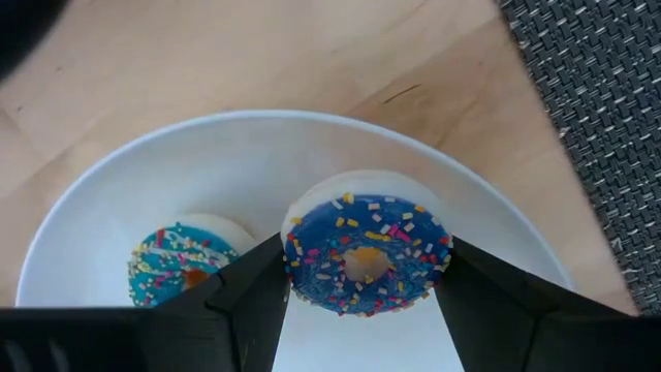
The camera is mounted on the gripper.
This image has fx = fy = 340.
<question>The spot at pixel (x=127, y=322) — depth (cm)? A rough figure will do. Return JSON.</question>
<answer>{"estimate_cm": 3}</answer>
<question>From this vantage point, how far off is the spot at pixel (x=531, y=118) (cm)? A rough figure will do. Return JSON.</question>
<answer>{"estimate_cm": 10}</answer>
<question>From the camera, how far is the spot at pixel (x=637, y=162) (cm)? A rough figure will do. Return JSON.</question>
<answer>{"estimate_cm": 10}</answer>
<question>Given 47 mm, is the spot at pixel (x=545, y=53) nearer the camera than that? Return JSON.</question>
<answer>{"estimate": false}</answer>
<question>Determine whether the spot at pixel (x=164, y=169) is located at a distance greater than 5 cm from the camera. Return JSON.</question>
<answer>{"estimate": true}</answer>
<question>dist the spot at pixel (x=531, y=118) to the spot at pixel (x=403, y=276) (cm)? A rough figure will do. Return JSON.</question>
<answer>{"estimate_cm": 6}</answer>
